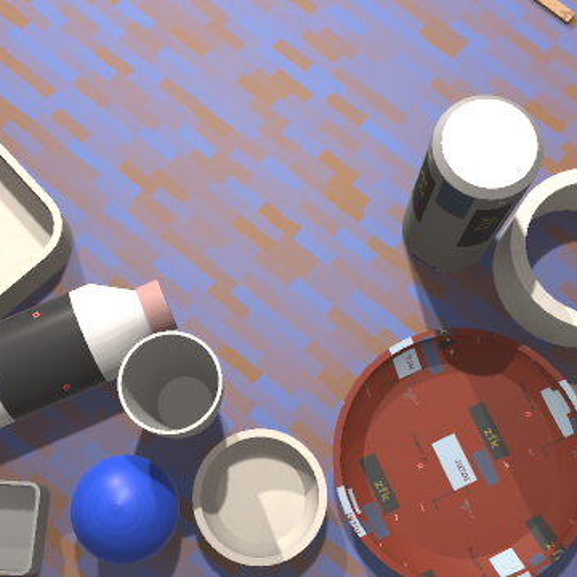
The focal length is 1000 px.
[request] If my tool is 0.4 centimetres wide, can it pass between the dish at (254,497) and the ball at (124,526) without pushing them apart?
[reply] yes
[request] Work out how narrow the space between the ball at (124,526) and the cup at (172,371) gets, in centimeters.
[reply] 1.5 centimetres
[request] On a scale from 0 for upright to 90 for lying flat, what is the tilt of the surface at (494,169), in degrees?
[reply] 90°
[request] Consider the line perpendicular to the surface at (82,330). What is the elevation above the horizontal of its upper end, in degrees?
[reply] 84°
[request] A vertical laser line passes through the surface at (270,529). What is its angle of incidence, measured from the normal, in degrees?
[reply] 0°
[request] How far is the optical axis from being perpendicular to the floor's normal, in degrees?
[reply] 75°
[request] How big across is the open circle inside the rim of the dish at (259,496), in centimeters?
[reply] 6.4 centimetres
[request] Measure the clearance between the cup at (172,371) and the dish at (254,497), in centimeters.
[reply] 1.1 centimetres
